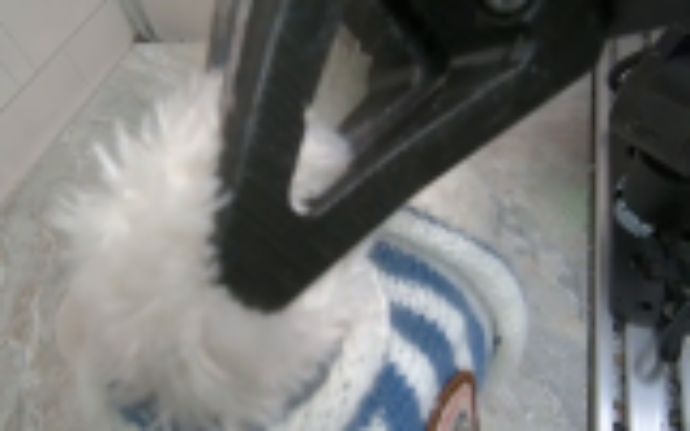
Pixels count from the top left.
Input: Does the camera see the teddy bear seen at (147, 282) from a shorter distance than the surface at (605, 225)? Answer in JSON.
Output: {"result": true}
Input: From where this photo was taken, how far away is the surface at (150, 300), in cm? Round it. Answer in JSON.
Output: {"result_cm": 6}
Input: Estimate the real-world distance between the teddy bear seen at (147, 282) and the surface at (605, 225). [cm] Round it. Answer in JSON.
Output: {"result_cm": 44}
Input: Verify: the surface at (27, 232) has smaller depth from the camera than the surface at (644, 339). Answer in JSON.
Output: {"result": false}
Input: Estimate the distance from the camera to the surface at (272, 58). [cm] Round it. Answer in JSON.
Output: {"result_cm": 6}
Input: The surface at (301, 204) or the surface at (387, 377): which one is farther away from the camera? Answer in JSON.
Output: {"result": "surface at (387, 377)"}
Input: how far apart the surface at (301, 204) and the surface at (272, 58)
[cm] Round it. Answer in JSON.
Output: {"result_cm": 2}
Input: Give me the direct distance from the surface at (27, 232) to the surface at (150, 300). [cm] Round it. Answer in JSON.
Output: {"result_cm": 63}
